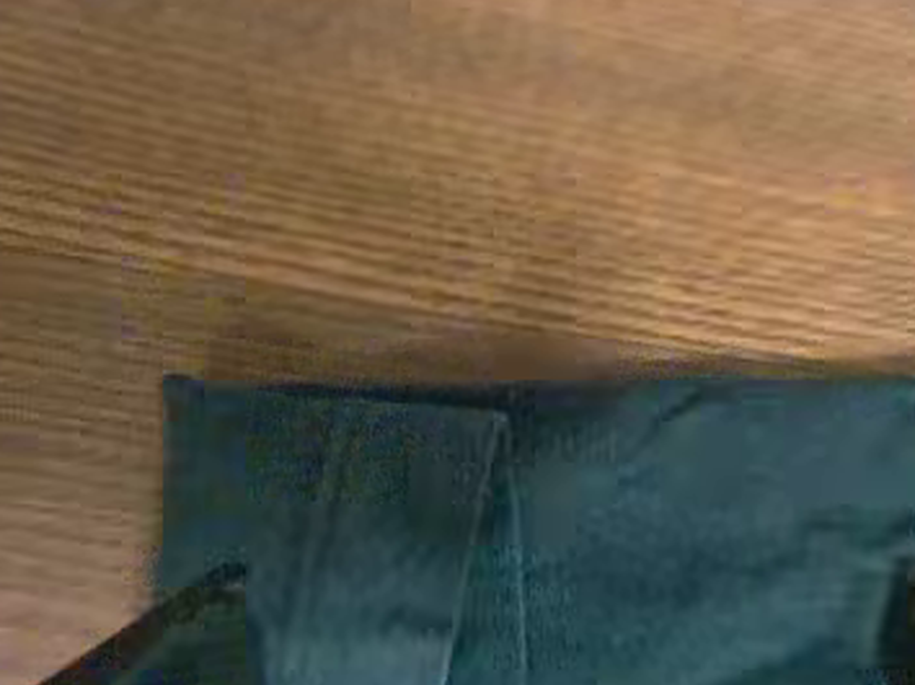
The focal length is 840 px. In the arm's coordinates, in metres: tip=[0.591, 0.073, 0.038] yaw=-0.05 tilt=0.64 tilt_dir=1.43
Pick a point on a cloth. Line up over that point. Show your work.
Cloth: at (572, 564)
Where the gripper would land: (555, 565)
Offset right in the picture: about 0.002 m
Offset up in the picture: about 0.000 m
Picture right, in the arm's axes = (cos(yaw), sin(yaw)) = (cos(-0.05), sin(-0.05)) = (0.999, -0.050)
Picture up, in the arm's axes = (-sin(yaw), cos(yaw)) = (0.050, 0.999)
Move = offset right * picture right + offset up * picture up = 0.002 * (0.999, -0.050) + 0.000 * (0.050, 0.999) = (0.002, 0.000) m
Target = tip + move = (0.591, 0.073) + (0.002, 0.000) = (0.593, 0.073) m
Distance to move = sqrt(0.002^2 + 0.000^2) = 0.002 m
Lined up before moving (within 0.02 m)? 0.002 < 0.02, so yes
